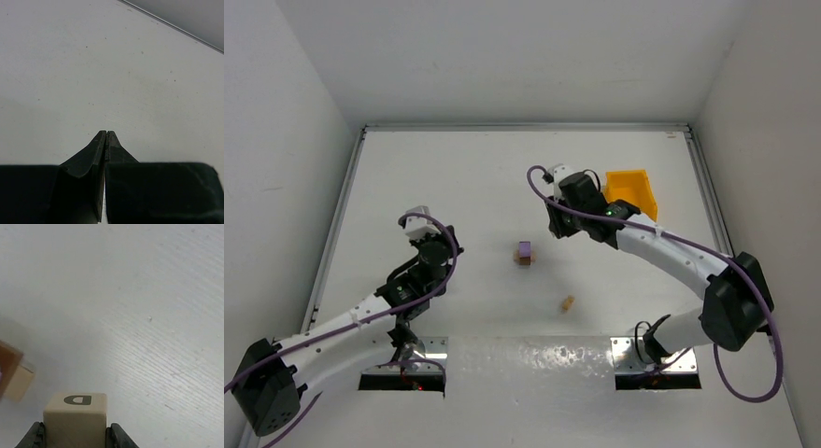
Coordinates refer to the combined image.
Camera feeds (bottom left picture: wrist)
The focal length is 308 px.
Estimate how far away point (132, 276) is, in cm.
27.5
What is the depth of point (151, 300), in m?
0.28
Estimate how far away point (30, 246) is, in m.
0.28
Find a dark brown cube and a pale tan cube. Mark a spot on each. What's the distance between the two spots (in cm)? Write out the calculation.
Dark brown cube: pixel (4, 353), depth ≈ 24.3 cm
Pale tan cube: pixel (22, 381), depth ≈ 27.4 cm
Difference in the image plane ≈ 2.4 cm
Depth difference = 27.4 - 24.3 = 3.1 cm
Straight-line distance = √(difference in the image plane² + depth difference²) = √(2.4² + 3.1²) = 3.9 cm
